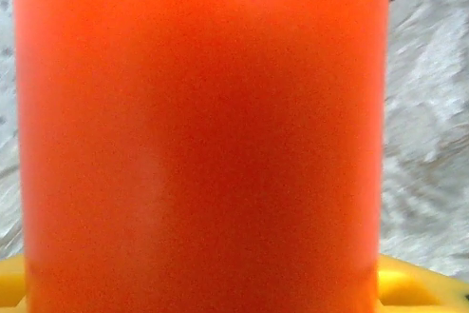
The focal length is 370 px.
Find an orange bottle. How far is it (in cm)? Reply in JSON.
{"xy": [200, 135], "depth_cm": 4.5}
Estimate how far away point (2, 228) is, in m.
0.357
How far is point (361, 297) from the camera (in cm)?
5.4
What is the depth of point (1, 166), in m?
0.421
